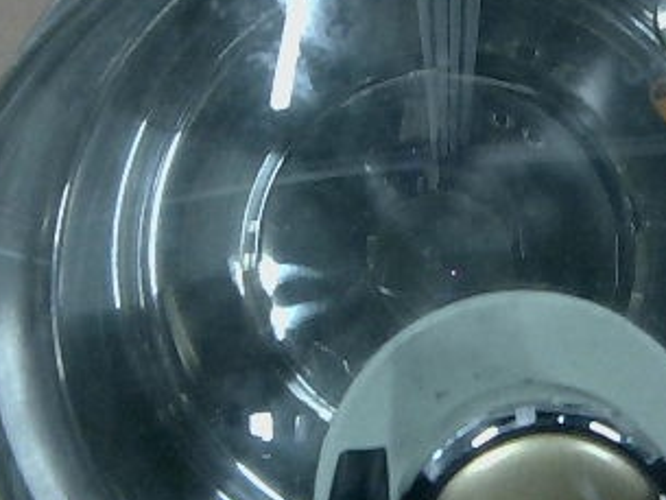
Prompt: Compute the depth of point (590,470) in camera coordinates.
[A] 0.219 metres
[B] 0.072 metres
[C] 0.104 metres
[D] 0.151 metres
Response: [D]

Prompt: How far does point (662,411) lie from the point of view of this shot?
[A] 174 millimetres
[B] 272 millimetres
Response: [A]

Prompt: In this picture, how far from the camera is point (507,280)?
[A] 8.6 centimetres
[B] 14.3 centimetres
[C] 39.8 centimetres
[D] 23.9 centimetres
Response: [D]

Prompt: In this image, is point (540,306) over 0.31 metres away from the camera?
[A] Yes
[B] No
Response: [B]

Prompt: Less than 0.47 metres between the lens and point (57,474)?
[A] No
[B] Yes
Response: [B]

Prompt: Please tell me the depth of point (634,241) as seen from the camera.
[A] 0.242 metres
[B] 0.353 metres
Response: [A]

